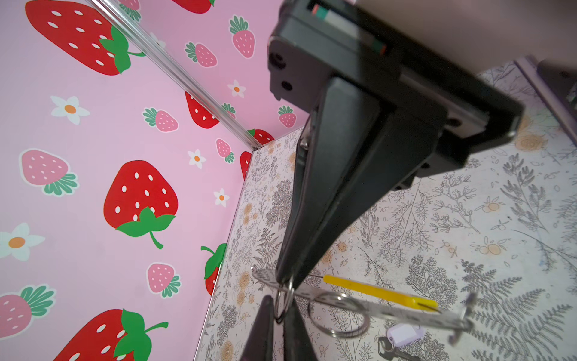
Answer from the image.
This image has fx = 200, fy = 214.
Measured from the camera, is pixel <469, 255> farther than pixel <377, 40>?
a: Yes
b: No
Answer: a
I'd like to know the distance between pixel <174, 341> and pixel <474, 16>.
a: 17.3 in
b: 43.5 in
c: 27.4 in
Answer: c
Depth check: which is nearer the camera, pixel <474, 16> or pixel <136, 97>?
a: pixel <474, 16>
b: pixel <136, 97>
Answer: a
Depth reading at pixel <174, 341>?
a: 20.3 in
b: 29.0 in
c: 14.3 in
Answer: a
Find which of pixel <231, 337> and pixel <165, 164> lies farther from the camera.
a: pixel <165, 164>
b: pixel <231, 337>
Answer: a
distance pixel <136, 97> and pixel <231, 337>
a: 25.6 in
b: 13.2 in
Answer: a
